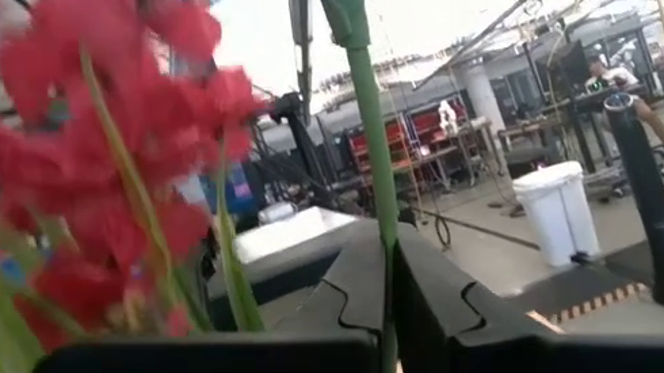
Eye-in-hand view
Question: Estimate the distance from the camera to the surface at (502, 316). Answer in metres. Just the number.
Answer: 0.06

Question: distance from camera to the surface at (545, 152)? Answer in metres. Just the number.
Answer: 4.27

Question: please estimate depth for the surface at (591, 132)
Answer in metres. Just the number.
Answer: 3.91

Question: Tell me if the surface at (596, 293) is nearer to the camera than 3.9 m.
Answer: Yes

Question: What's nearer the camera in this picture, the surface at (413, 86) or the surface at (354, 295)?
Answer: surface at (354, 295)

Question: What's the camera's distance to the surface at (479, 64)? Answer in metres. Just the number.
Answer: 4.50

